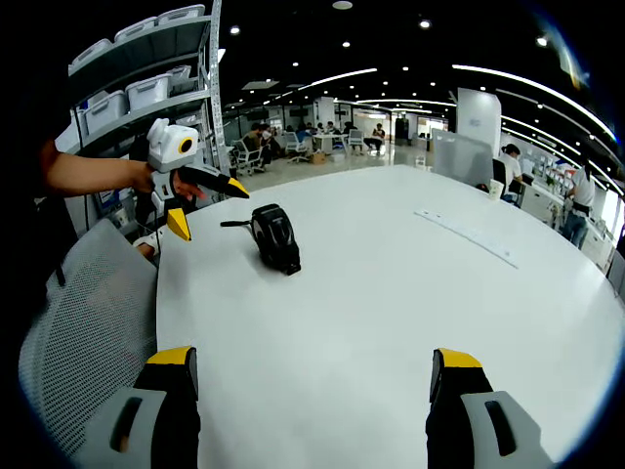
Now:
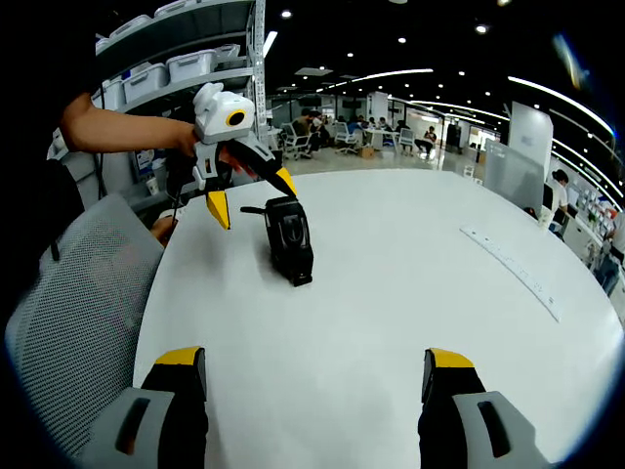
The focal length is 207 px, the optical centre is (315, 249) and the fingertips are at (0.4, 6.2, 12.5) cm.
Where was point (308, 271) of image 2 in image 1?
[297, 261]
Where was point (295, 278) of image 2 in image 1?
[288, 269]
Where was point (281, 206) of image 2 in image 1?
[267, 212]
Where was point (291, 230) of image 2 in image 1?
[281, 229]
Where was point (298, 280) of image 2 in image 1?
[290, 270]
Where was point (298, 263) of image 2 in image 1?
[288, 257]
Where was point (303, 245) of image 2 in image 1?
[289, 242]
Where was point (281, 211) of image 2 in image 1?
[269, 216]
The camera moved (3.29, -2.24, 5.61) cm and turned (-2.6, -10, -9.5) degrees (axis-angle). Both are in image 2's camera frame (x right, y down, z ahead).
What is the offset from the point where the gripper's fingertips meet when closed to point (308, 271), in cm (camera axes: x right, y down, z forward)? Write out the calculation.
Match in image 1: (297, 261)
Lens distortion: small
With the camera's turn undone = (297, 261) rotated by (2.6, 10, 9.5) degrees = (332, 251)
Disparity in x = 332 - 308 = 24 px
Pixels from centre = 332 - 315 = 17 px
Depth = (focal length * move right - pixels from centre * move ahead) / disparity = (207 * 3.29 - 17 * 5.61) / 24 = (681.03 - 95.37) / 24 = 585.66 / 24 = 24.4 cm
Right of the camera = (x - centre x) * depth / focal length = (308 - 315) * 24.4 / 207 = -0.8 cm
Down from the camera = (y - centre y) * depth / focal length = (271 - 249) * 24.4 / 207 = 2.6 cm
From the fingertips = (right, down, depth) - fingertips = (-0.8, 2.6, 24.4) - (0.4, 6.2, 12.5) = (-1.2, -3.6, 11.9) cm
If I closed now, would that point be between the fingertips? no
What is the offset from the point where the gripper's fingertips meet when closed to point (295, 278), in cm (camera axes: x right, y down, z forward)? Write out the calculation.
Match in image 1: (288, 269)
Lens distortion: small
With the camera's turn undone = (288, 269) rotated by (2.6, 10, 9.5) degrees = (322, 258)
Disparity in x = 322 - 295 = 27 px
Pixels from centre = 322 - 315 = 7 px
Depth = (focal length * move right - pixels from centre * move ahead) / disparity = (207 * 3.29 - 7 * 5.61) / 27 = (681.03 - 39.27) / 27 = 641.76 / 27 = 23.8 cm
Right of the camera = (x - centre x) * depth / focal length = (295 - 315) * 23.8 / 207 = -2.3 cm
Down from the camera = (y - centre y) * depth / focal length = (278 - 249) * 23.8 / 207 = 3.3 cm
From the fingertips = (right, down, depth) - fingertips = (-2.3, 3.3, 23.8) - (0.4, 6.2, 12.5) = (-2.7, -2.9, 11.3) cm
If I closed now, would that point be between the fingertips? no
